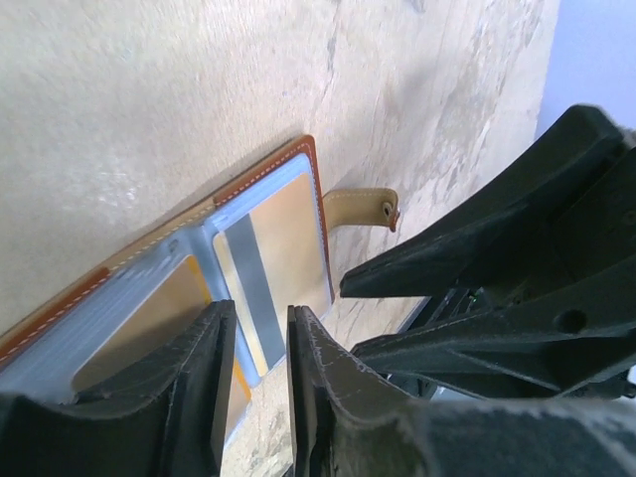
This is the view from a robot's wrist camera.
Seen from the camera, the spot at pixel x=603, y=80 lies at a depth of 22 inches.
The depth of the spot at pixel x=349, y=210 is 9 inches.
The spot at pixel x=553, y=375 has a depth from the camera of 7 inches.
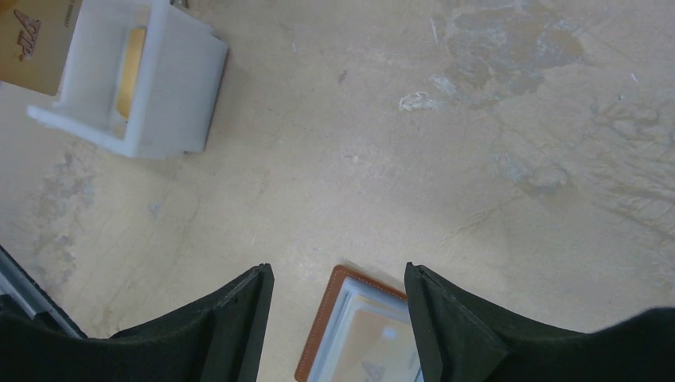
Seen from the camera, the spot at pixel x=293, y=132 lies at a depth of 11 inches.
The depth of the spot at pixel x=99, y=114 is 14 inches.
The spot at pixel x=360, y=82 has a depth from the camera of 10 inches.
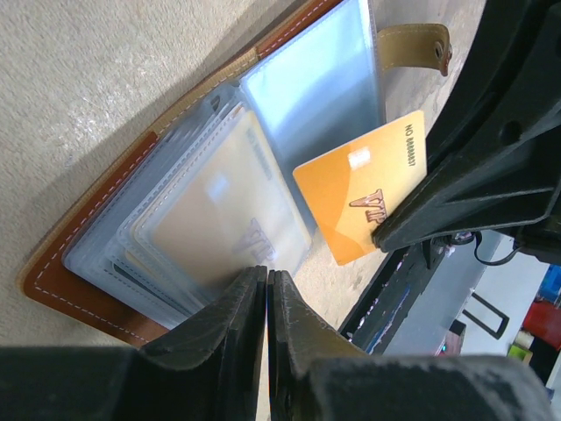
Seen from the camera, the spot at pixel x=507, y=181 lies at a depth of 7 inches.
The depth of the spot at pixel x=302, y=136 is 6 inches.
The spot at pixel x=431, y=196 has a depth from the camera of 7 inches.
